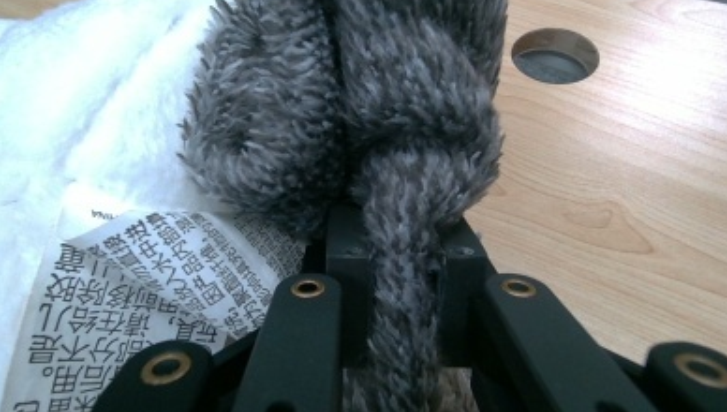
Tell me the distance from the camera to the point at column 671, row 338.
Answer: 0.163 metres
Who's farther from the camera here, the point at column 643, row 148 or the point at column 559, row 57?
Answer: The point at column 559, row 57
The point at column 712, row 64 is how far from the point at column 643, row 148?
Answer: 0.076 metres
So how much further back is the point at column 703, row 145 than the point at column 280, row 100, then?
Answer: 0.121 metres
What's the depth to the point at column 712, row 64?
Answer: 0.229 metres
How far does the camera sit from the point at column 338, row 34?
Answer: 0.081 metres
